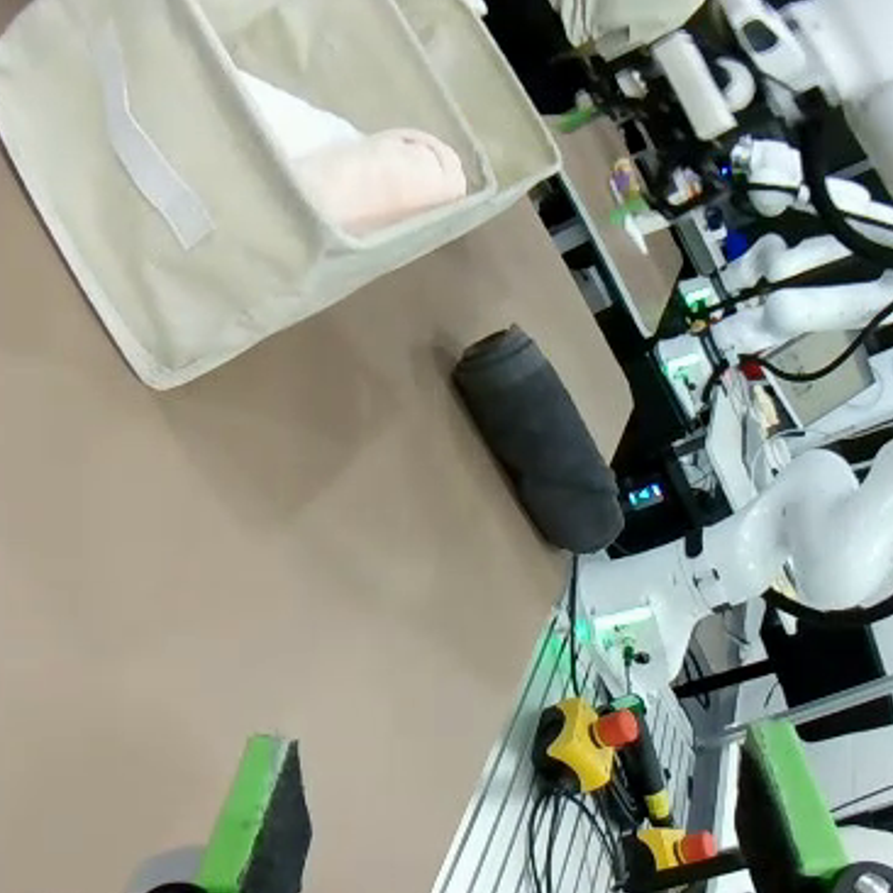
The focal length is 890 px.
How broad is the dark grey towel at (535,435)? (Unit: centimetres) 8.0 cm.
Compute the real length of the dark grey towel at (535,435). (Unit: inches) 8.1 in.
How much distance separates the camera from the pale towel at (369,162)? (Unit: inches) 18.9 in.
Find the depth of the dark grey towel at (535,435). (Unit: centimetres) 72.6 cm.
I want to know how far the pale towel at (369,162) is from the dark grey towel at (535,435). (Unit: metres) 0.299 m.
